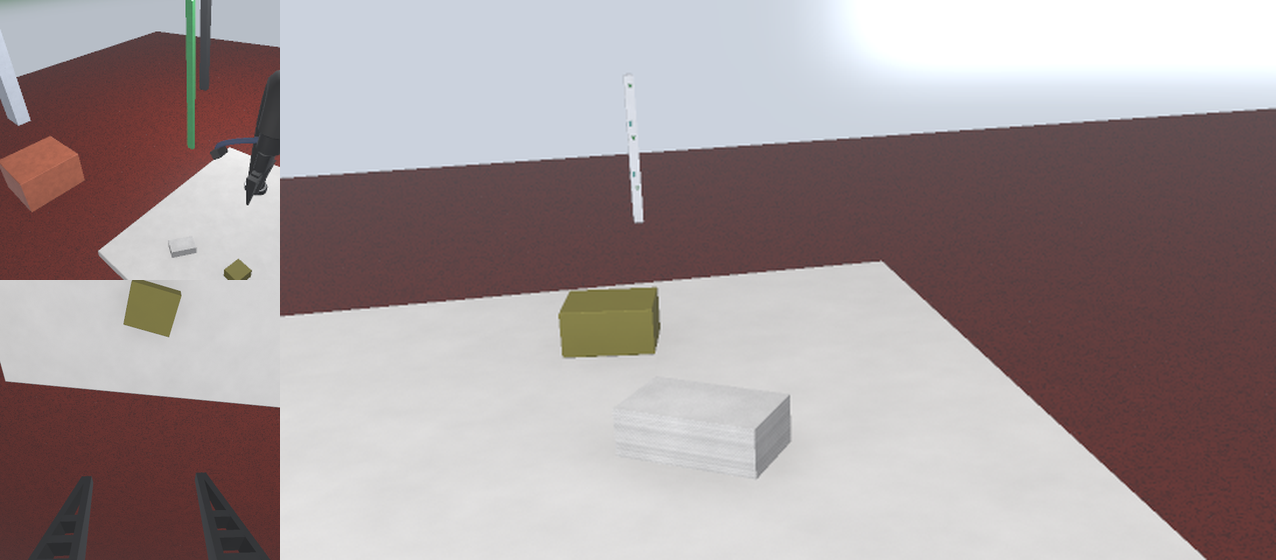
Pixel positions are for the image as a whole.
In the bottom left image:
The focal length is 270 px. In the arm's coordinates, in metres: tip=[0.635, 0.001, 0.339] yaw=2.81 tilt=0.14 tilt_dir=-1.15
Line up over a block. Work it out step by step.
Block: pixel (152, 307)
Going straight down, the gripper lands at: (160, 317)
Offset right in the image ≈ -0.011 m
Offset up in the image ≈ 0.012 m
Image right, in the arm's axes = (cos(yaw), sin(yaw)) = (cos(2.81), sin(2.81)) = (-0.946, 0.326)
Image up, in the arm's axes = (-sin(yaw), cos(yaw)) = (-0.326, -0.946)
Move = offset right * image right + offset up * image up = -0.011 * (-0.946, 0.326) + 0.012 * (-0.326, -0.946) = (0.006, -0.015) m
New position = tip + move = (0.635, 0.001) + (0.006, -0.015) = (0.641, -0.014) m
Distance to move = sqrt(0.006^2 + (-0.015)^2) = 0.016 m
Already lined up (within 0.02 m)? 0.016 < 0.02, so yes
